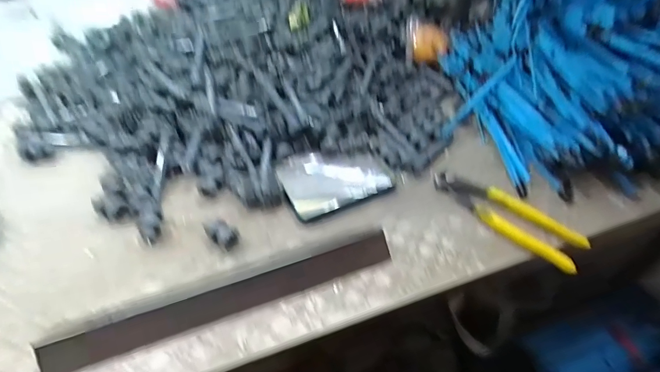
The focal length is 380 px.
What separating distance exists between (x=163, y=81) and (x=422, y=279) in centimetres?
40.2

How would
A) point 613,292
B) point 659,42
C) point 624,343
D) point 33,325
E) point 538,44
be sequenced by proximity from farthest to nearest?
point 613,292 → point 624,343 → point 538,44 → point 659,42 → point 33,325

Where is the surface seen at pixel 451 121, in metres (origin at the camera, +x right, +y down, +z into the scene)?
(0.167, -0.088, 0.522)

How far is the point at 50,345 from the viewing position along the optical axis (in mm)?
318

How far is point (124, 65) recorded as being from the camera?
54.5cm

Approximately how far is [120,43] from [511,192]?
1.926 ft

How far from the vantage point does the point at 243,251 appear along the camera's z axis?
398 mm

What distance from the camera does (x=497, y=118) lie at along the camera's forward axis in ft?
1.669

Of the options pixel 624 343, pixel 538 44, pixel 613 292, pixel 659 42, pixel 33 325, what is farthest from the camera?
pixel 613 292

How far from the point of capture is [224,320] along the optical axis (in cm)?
35.5

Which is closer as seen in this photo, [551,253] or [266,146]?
[551,253]

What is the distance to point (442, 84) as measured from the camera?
579 millimetres

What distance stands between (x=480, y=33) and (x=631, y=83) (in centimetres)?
25.6

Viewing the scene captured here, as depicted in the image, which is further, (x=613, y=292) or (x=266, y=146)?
(x=613, y=292)

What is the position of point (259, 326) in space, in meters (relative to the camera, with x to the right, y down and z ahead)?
(-0.065, 0.128, 0.350)

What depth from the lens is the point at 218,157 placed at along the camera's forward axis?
17.91 inches

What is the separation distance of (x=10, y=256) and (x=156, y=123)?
204 mm

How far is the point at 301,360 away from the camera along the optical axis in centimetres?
90.7

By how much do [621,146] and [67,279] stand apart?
1.984ft

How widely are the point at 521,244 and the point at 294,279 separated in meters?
0.237

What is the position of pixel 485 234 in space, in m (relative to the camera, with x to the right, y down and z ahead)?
(0.168, 0.052, 0.414)

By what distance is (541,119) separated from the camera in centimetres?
46.8

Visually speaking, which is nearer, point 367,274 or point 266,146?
point 367,274
